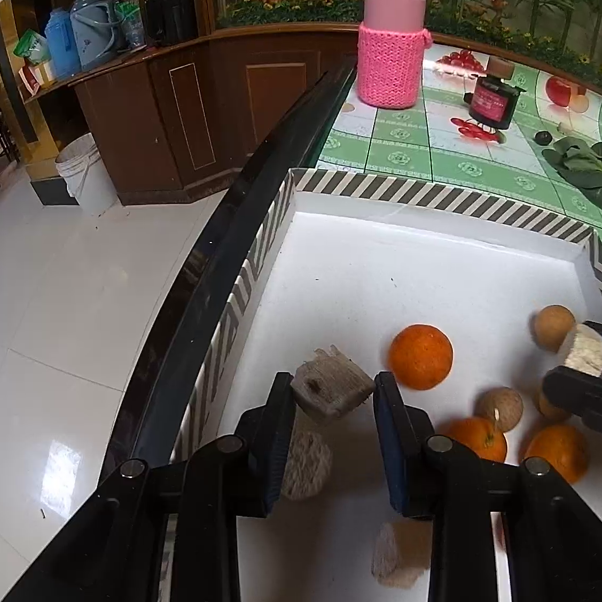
To have a horizontal scan of the image reach the grey chunk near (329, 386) before the orange near (422, 352), should it begin at the right or left edge?
A) left
B) right
Answer: A) left
Mirror the photo across its vertical centre line. From the orange near (422, 352), which way is the grey chunk now, right or left?
A) left
B) right
Answer: B) right
